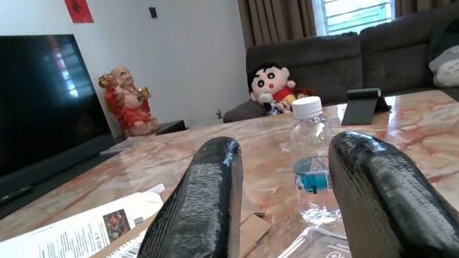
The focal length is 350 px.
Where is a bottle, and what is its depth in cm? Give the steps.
Pixel: (311, 134)
Opposite edges: (307, 97), (318, 224)
Apparent size = sqrt((318 - 307)^2 + (224 - 97)^2) = 127 px
Real size: about 13.5 cm
Depth = focal length * real size / apparent size = 350 * 13.5 / 127 = 37.2 cm
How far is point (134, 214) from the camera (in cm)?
46.2
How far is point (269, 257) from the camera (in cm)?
34.2
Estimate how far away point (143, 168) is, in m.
0.777
